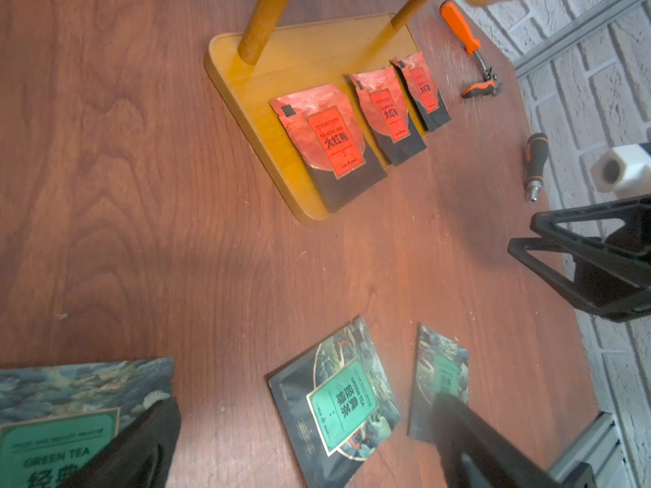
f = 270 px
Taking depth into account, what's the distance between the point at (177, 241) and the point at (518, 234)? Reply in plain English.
Estimated: 51.2 cm.
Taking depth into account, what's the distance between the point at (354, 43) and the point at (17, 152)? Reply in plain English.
Estimated: 28.5 cm.
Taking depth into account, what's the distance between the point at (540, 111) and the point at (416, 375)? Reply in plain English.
Estimated: 73.9 cm.
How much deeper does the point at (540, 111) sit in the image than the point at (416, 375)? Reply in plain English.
Just about 44.7 cm.
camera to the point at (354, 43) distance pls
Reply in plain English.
Roughly 28.7 cm.
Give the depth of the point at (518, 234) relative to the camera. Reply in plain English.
It's 47.1 cm away.
